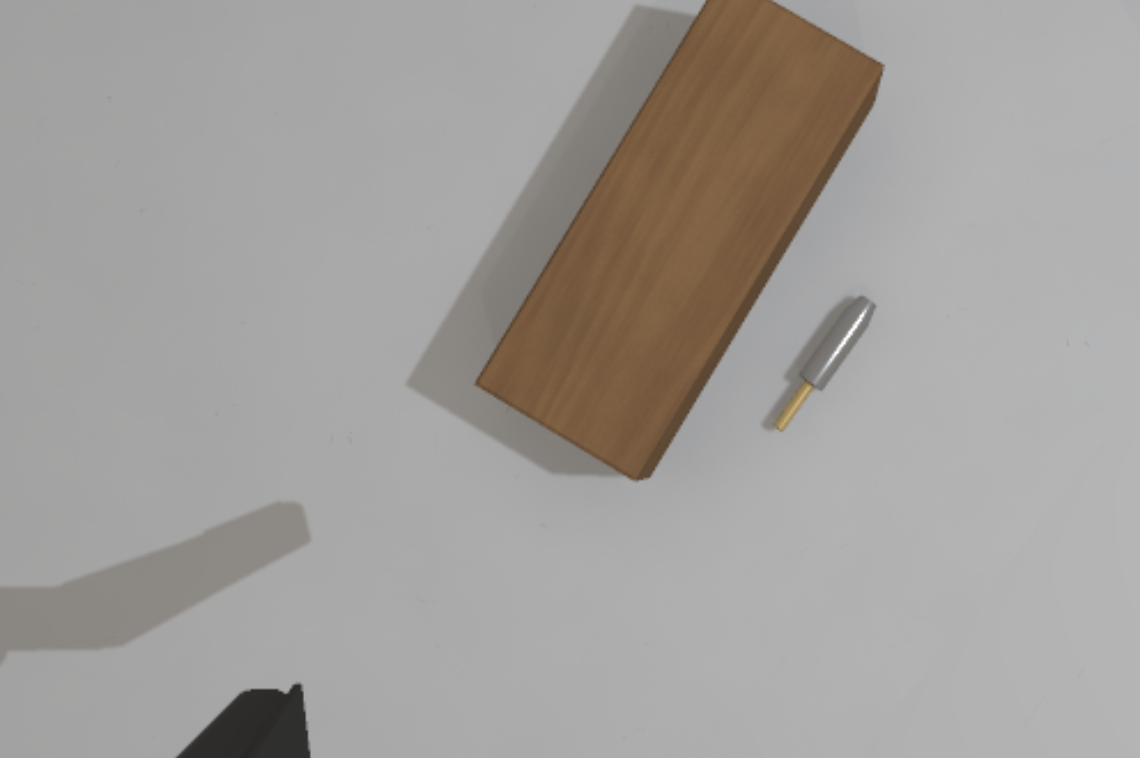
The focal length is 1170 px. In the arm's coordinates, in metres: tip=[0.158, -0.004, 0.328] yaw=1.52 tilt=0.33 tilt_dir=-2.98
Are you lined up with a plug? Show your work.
Plug: pixel (828, 354)
Where the gripper would land: (787, 537)
Gap right in the image ~ 0.014 m
Gap up in the image ~ 0.058 m
Image right, in the arm's axes = (cos(yaw), sin(yaw)) = (cos(1.52), sin(1.52)) = (0.051, 0.999)
Image up, in the arm's axes = (-sin(yaw), cos(yaw)) = (-0.999, 0.051)
Move = gap right * image right + gap up * image up = 0.014 * (0.051, 0.999) + 0.058 * (-0.999, 0.051) = (-0.057, 0.017) m
New position = tip + move = (0.158, -0.004) + (-0.057, 0.017) = (0.101, 0.013) m
Distance to move = sqrt((-0.057)**2 + 0.017**2) = 0.059 m
Lined up (within 0.02 m)? 0.059 >= 0.02, so no
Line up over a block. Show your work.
Block: pixel (683, 228)
Where the gripper would land: (787, 537)
Gap right in the image ~ -0.028 m
Gap up in the image ~ 0.094 m
Image right, in the arm's axes = (cos(yaw), sin(yaw)) = (cos(1.52), sin(1.52)) = (0.051, 0.999)
Image up, in the arm's axes = (-sin(yaw), cos(yaw)) = (-0.999, 0.051)
Move = gap right * image right + gap up * image up = -0.028 * (0.051, 0.999) + 0.094 * (-0.999, 0.051) = (-0.095, -0.023) m
New position = tip + move = (0.158, -0.004) + (-0.095, -0.023) = (0.063, -0.027) m
Distance to move = sqrt((-0.095)**2 + (-0.023)**2) = 0.098 m
Lined up already (within 0.02 m)? 0.098 >= 0.02, so no
